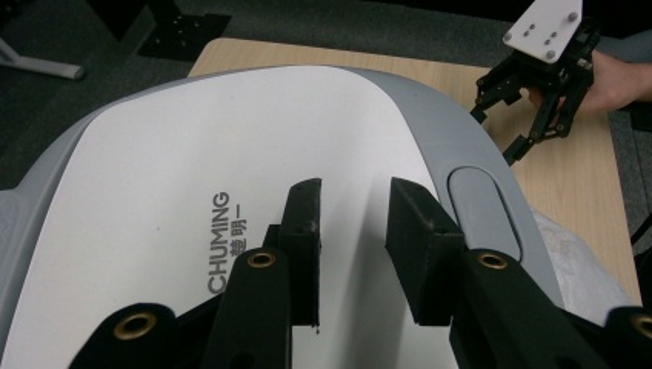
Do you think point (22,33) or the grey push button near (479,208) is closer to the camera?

The grey push button near (479,208).

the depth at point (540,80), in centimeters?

33.3 cm.

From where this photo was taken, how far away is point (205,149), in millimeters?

138 mm.

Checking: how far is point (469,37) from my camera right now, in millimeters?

1471 mm.

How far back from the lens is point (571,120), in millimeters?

321 mm.

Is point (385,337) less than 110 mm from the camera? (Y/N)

Y.

